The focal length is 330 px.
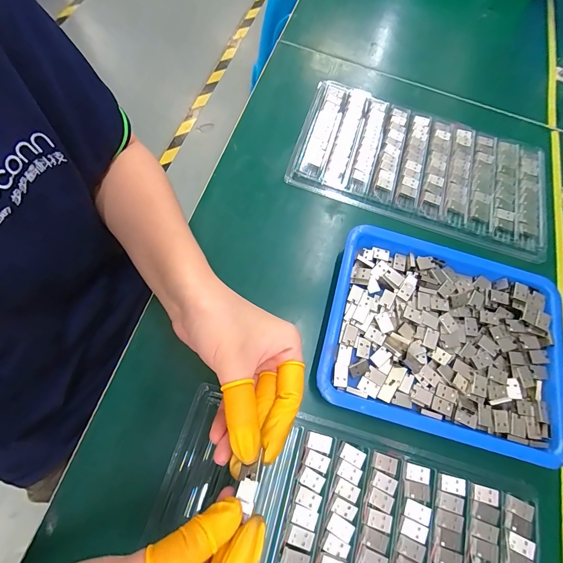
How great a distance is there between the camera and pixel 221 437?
20.3cm

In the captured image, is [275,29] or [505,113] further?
[275,29]

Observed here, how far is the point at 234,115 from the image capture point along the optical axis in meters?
1.83

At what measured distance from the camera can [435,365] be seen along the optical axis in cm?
30.0

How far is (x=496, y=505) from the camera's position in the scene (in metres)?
0.26

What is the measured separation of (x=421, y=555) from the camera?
0.25 metres

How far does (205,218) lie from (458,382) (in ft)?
0.94

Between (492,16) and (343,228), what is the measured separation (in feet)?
1.62

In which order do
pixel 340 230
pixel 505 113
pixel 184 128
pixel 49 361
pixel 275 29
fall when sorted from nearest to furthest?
1. pixel 49 361
2. pixel 340 230
3. pixel 505 113
4. pixel 275 29
5. pixel 184 128

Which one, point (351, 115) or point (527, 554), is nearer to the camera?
point (527, 554)

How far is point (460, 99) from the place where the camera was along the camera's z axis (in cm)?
45.1

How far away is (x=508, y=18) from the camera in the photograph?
52.4 centimetres

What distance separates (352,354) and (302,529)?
0.453 ft

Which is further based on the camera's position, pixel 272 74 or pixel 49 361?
pixel 272 74

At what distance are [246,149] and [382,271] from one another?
20.5 cm

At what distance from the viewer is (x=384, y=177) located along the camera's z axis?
0.38 meters

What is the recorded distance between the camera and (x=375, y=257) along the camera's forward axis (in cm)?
33.4

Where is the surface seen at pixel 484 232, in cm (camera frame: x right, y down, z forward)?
(22.5, -5.5, 36.7)

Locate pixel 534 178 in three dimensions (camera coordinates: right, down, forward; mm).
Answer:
(302, -123, 396)

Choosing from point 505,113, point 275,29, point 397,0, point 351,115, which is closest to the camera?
point 351,115

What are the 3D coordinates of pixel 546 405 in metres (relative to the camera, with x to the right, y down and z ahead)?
(0.229, 0.108, 0.287)

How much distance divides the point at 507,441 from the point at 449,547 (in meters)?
0.09

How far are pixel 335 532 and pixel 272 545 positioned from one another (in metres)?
0.05
